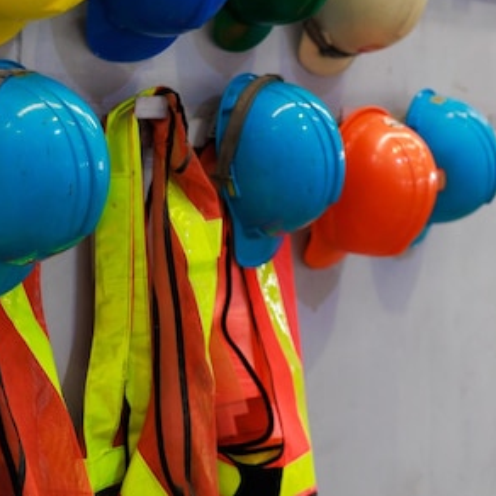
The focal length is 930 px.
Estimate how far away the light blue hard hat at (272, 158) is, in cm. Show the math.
Edges: (260, 75), (260, 266)
Physical span ≈ 24.8 cm
Span in pixels = 266 − 75 = 191 px
Depth = focal length × physical span ÷ span in pixels = 930 × 24.8 ÷ 191 = 120.8 cm
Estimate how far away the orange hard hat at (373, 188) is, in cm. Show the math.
Edges: (371, 105), (323, 269)
Physical span ≈ 25.0 cm
Span in pixels = √((371 − 323)² + (269 − 105)²) = 171 px
Depth = focal length × physical span ÷ span in pixels = 930 × 25.0 ÷ 171 = 136.0 cm
